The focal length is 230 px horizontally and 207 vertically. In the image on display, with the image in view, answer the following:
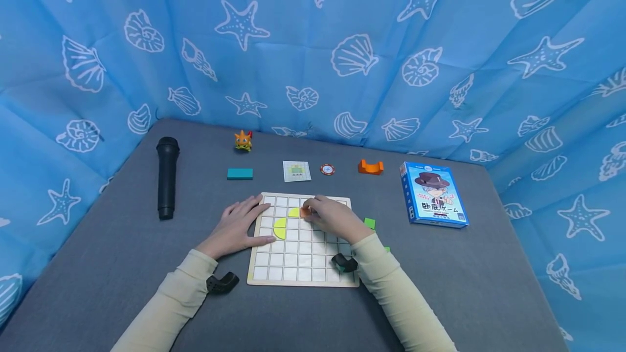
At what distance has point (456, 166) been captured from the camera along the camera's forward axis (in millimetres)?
702

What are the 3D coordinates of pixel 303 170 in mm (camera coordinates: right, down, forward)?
(-14, -14, 623)

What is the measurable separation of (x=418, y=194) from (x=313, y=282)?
34.4 centimetres

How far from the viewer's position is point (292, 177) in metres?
0.609

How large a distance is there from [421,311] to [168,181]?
1.881 feet

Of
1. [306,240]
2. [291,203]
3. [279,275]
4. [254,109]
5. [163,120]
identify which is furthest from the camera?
[163,120]

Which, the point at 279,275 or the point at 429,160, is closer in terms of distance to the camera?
the point at 279,275

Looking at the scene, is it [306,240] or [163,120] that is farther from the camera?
[163,120]

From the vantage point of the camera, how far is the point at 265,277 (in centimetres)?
45.9

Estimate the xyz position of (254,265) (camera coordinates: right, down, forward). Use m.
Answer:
(-0.110, 0.202, 0.468)

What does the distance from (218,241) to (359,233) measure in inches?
10.32

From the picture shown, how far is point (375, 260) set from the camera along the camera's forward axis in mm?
398

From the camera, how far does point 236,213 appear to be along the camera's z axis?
49.8 centimetres

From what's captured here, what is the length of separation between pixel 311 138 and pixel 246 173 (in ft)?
0.788

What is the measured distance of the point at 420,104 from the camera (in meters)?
0.570

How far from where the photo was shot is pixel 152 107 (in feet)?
2.113

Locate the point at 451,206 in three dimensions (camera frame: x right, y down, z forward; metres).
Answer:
(0.352, 0.086, 0.571)

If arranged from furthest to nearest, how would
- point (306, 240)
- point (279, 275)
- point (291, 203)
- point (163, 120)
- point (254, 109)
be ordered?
point (163, 120) > point (254, 109) > point (291, 203) > point (306, 240) > point (279, 275)

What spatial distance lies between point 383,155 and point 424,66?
279mm

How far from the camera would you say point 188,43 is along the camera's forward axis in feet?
1.611

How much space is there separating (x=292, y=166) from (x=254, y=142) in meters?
0.149

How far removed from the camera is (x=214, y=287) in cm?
41.0

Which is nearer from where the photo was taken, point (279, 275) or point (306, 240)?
point (279, 275)
